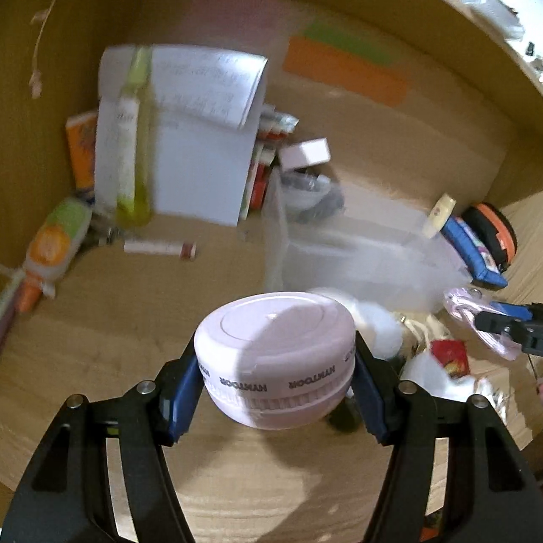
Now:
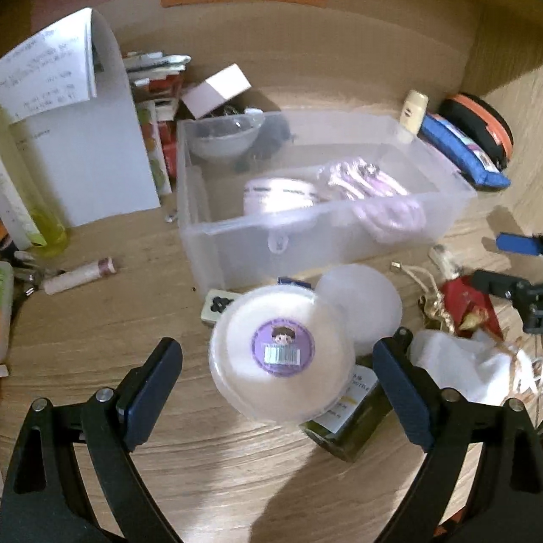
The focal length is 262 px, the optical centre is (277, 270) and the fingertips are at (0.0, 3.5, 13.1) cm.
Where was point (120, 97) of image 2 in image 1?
[248, 133]
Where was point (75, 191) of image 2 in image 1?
[174, 184]
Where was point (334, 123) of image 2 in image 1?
[378, 206]
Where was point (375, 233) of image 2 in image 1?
[395, 289]
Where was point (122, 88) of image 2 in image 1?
[253, 127]
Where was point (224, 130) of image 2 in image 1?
[301, 186]
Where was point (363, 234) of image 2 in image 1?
[386, 288]
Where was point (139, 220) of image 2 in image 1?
[214, 229]
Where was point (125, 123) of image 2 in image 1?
[241, 153]
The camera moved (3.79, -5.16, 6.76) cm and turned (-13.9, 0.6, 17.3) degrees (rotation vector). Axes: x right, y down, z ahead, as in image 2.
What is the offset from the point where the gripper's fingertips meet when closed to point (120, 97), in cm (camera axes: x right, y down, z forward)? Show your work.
In image 1: (248, 133)
Lens distortion: too large to triangulate
Depth ≈ 14.6 cm
Right of the camera ≈ -12.6 cm
Down from the camera ≈ -13.9 cm
Offset = (right, down, depth) − fingertips = (-12.6, -13.9, 14.6) − (0.0, 3.5, 13.1) = (-12.6, -17.4, 1.5) cm
Would closing now pinch that exact spot? no
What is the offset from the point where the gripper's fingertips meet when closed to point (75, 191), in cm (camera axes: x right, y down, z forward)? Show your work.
In image 1: (174, 184)
Lens distortion: too large to triangulate
Depth ≈ 20.1 cm
Right of the camera ≈ -21.0 cm
Down from the camera ≈ -8.2 cm
Offset = (right, down, depth) − fingertips = (-21.0, -8.2, 20.1) − (0.0, 3.5, 13.1) = (-21.0, -11.7, 7.0) cm
Would closing now pinch that exact spot? no
